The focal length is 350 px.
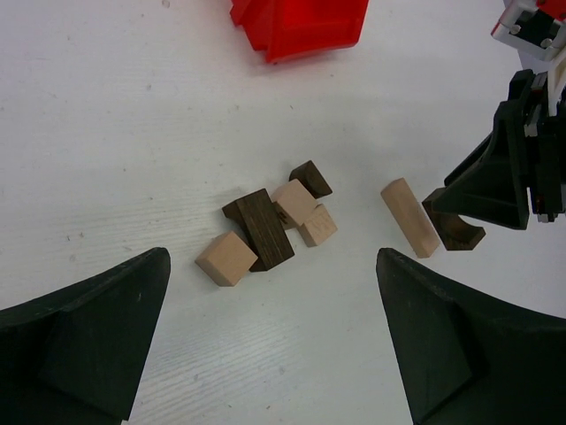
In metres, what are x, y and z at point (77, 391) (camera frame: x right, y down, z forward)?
(-0.053, 0.044, 0.085)

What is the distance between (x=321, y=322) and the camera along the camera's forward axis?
1.048ft

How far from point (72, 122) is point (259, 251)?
0.163m

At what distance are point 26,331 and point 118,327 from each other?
3.8 cm

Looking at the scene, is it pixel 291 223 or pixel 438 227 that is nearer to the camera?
pixel 291 223

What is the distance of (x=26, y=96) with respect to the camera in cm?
23.2

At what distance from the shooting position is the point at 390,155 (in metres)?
0.415

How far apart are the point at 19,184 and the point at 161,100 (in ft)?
0.387

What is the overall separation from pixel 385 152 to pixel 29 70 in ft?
1.127

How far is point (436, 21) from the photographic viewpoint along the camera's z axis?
1.713ft

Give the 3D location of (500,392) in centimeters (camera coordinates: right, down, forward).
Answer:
(4.1, 3.5, 6.6)

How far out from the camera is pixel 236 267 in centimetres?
25.5

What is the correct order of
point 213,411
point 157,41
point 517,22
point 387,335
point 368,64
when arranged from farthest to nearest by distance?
point 368,64, point 387,335, point 157,41, point 213,411, point 517,22

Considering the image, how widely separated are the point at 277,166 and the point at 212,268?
12.0cm

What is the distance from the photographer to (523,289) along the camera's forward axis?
0.506 meters

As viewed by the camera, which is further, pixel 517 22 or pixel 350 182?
pixel 350 182

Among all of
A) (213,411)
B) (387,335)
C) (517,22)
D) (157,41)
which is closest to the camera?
(517,22)

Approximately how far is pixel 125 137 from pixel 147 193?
0.046m

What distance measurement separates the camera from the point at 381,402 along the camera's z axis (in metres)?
0.338

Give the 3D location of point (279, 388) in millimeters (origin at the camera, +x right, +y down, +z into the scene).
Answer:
(-7, 144, 285)

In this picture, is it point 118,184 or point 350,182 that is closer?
point 118,184

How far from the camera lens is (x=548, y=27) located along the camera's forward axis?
0.215 m

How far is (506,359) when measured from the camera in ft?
0.205
